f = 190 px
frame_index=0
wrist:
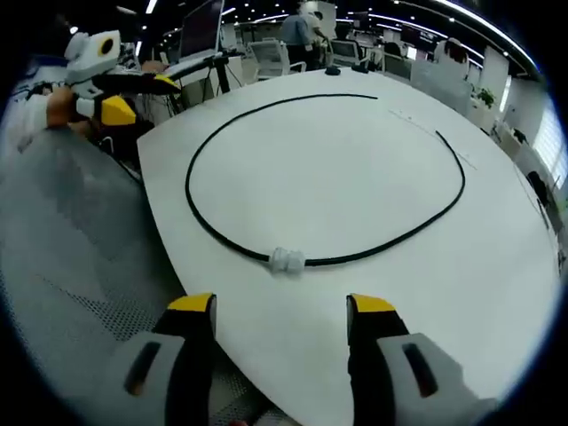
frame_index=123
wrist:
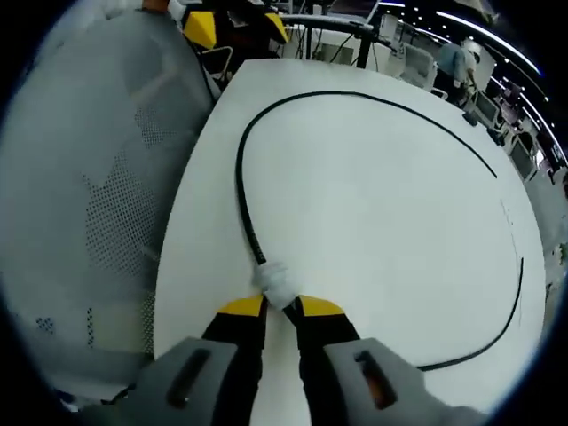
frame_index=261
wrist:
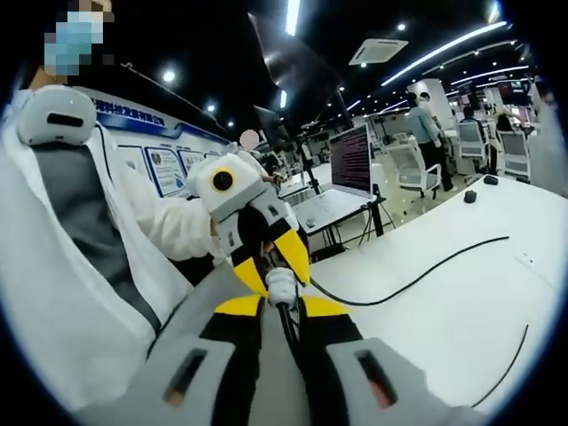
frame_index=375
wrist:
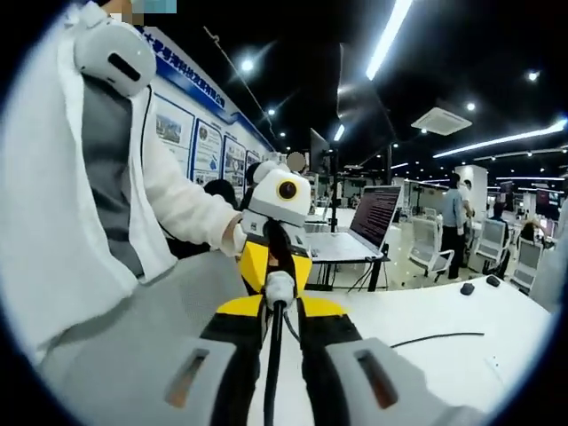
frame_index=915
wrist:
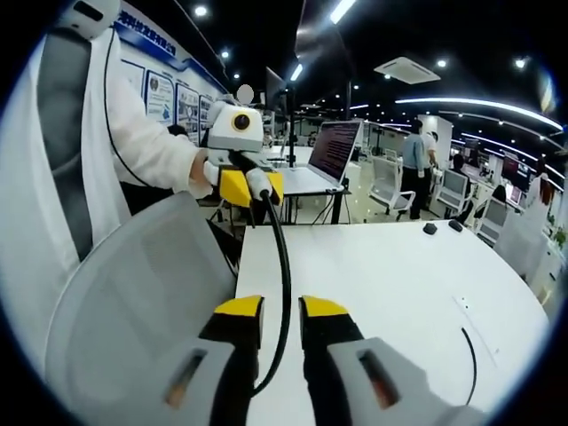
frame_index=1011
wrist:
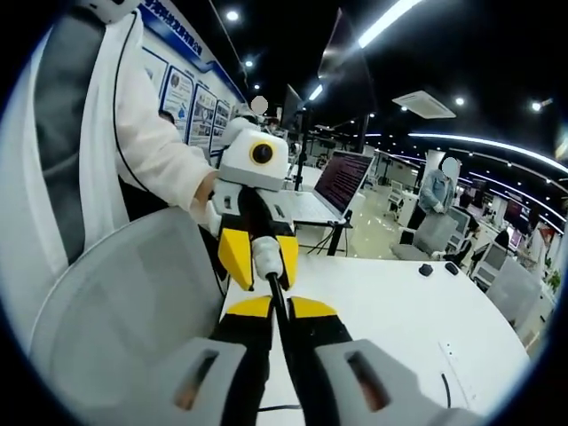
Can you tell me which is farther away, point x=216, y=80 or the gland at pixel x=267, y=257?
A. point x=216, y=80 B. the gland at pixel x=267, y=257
A.
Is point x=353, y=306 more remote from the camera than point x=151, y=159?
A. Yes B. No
A.
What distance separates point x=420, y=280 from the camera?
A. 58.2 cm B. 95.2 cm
A.
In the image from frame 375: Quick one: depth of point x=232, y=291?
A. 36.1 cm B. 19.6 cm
A.
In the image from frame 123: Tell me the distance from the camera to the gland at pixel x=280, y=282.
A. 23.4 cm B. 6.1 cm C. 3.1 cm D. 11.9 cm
D.
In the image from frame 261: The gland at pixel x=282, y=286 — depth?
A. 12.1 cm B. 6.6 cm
A.
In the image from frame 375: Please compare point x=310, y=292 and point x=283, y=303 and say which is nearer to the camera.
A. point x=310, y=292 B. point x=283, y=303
B.
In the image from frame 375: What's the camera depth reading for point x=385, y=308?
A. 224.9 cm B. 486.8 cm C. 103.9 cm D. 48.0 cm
D.
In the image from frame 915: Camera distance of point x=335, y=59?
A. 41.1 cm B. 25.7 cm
A.
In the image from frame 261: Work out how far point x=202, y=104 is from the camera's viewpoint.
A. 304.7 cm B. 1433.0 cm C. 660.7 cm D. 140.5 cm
A.
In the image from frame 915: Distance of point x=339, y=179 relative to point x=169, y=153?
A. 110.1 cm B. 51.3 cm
B.
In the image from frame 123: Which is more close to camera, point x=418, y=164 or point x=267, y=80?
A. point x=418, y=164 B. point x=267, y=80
A.
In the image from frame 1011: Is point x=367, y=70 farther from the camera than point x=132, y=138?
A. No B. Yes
B.
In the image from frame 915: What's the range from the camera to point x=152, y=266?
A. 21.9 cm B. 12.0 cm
A.
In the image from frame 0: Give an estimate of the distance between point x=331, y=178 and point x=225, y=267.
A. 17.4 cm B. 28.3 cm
A.
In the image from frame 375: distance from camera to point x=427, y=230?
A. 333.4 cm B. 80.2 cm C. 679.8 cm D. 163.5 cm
D.
